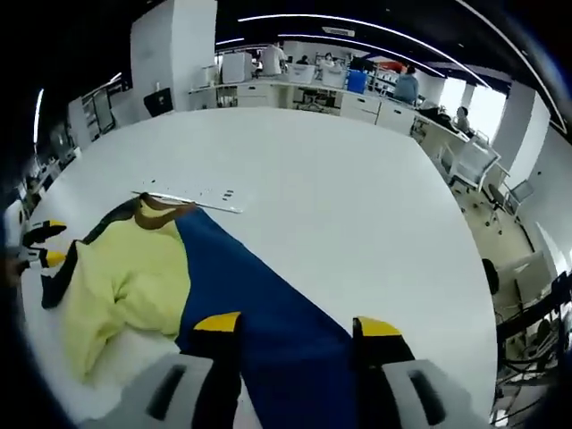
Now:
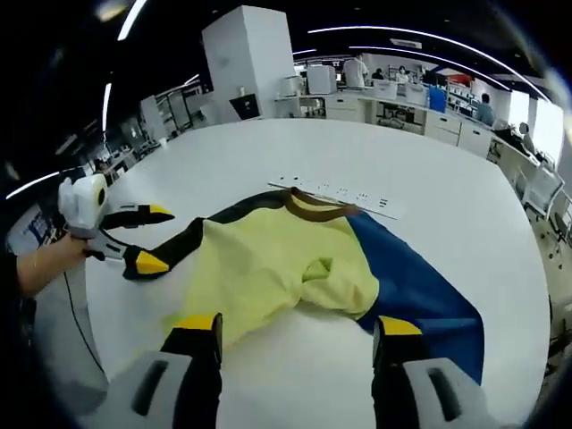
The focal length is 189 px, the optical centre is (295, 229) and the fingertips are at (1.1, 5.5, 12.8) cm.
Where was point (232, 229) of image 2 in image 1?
[88, 250]
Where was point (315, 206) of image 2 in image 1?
[158, 211]
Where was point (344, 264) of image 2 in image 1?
[145, 278]
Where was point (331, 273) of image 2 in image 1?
[130, 289]
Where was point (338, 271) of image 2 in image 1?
[136, 287]
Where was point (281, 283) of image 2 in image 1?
[102, 305]
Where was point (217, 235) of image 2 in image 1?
[80, 257]
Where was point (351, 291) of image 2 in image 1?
[150, 309]
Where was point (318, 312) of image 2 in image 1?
[144, 332]
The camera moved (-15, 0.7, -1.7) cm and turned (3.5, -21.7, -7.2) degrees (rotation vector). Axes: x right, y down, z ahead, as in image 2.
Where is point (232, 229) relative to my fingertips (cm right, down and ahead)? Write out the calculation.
In image 1: (88, 250)
Lens distortion: too large to triangulate
Estimated depth ~ 26.9 cm
Right of the camera ~ -9.3 cm
Down from the camera ~ -0.1 cm
From the fingertips = (right, down, depth) - fingertips = (-9.3, -0.1, 26.9) - (1.1, 5.5, 12.8) = (-10.4, -5.6, 14.1) cm
Between the fingers? no
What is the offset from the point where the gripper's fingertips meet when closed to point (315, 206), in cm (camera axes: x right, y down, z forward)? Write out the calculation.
In image 1: (158, 211)
Lens distortion: too large to triangulate
Estimated depth ~ 33.0 cm
Right of the camera = (x - centre x) * depth / focal length = (315 - 295) * 33.0 / 189 = 3.5 cm
Down from the camera = (y - centre y) * depth / focal length = (206 - 229) * 33.0 / 189 = -4.0 cm
From the fingertips = (right, down, depth) - fingertips = (3.5, -4.0, 33.0) - (1.1, 5.5, 12.8) = (2.4, -9.5, 20.2) cm
Between the fingers? no
